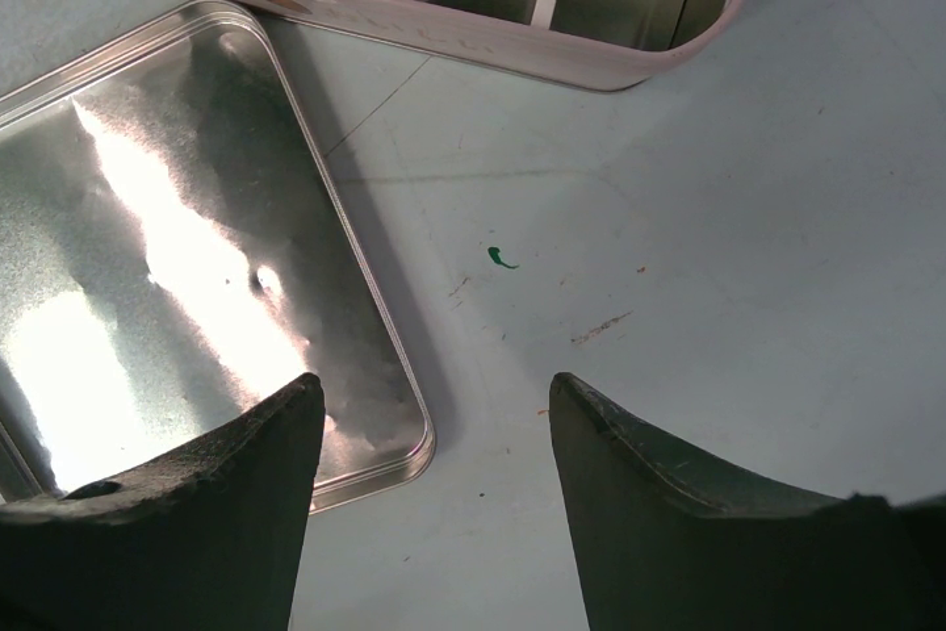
For alignment with the tin lid seen at <137, 263>, is a left correction of the hand required?
=> Yep
In the direction the gripper is pointing, how far off is the tin lid seen at <137, 263>? I need it in m.
=> 0.074m
